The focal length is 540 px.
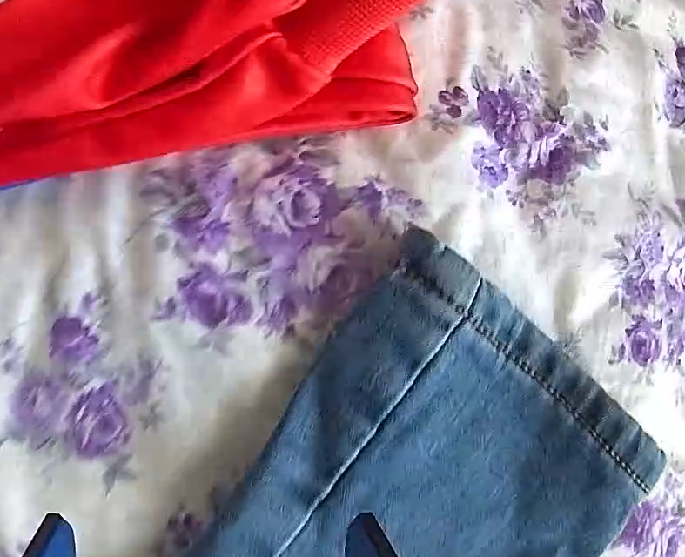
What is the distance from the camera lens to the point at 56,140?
0.145 meters

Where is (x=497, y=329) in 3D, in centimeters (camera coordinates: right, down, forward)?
(5.2, 1.5, 17.4)

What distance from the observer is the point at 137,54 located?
0.145 meters

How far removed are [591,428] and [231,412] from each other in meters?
0.130

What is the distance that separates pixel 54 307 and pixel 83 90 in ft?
0.241

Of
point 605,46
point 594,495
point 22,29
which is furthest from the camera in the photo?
point 605,46

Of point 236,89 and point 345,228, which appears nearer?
point 236,89

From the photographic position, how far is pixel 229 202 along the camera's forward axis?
173mm

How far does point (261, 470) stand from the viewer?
0.512 ft

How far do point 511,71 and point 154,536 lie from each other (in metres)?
0.218

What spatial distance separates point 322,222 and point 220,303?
0.043 metres

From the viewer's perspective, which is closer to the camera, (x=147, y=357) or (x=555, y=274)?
(x=147, y=357)

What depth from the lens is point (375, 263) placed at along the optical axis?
178 mm

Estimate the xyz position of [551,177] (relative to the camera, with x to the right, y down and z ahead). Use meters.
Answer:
(0.081, -0.041, 0.194)

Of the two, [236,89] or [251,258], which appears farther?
[251,258]

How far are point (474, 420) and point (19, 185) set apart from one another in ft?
0.579

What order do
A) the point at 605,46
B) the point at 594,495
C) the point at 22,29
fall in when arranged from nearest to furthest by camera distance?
the point at 22,29
the point at 594,495
the point at 605,46

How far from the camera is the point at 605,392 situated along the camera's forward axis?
0.180 m

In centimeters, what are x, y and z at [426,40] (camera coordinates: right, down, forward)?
(3.6, -9.2, 19.1)

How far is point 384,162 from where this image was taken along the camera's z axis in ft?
0.597

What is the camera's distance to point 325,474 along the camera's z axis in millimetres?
160

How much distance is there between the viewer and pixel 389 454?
166 mm
